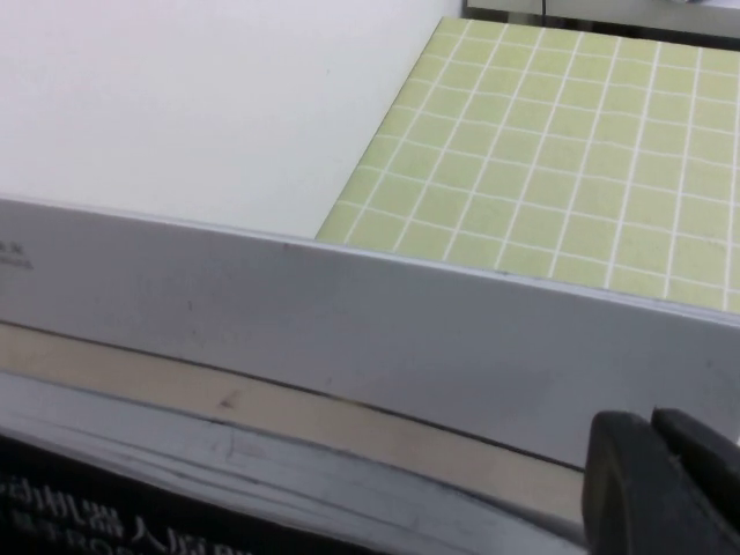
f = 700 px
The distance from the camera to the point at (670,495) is 8.7 cm.
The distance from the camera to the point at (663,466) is 9.4 cm.
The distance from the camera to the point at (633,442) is 10.1 cm.
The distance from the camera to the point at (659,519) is 8.2 cm.
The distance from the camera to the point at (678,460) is 9.6 cm.
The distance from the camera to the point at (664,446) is 9.9 cm.
